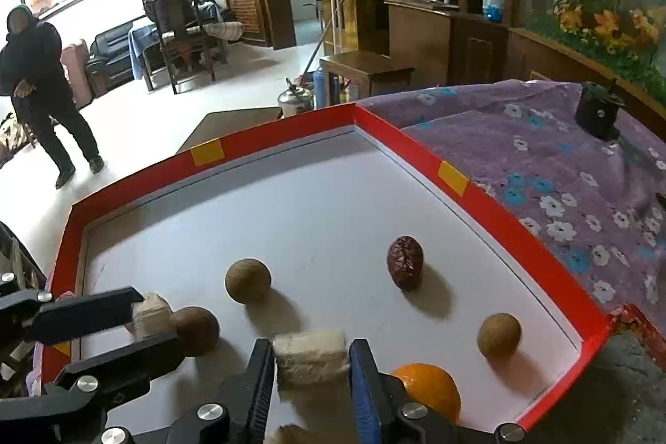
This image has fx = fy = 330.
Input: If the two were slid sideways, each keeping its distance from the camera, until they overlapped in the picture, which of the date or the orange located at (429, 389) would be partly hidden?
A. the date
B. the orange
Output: A.
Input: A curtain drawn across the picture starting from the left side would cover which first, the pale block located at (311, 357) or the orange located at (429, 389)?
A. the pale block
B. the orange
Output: A.
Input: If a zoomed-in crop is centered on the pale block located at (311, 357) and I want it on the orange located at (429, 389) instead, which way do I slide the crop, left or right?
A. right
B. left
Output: A.
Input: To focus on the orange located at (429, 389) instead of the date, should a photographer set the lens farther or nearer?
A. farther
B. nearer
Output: B.
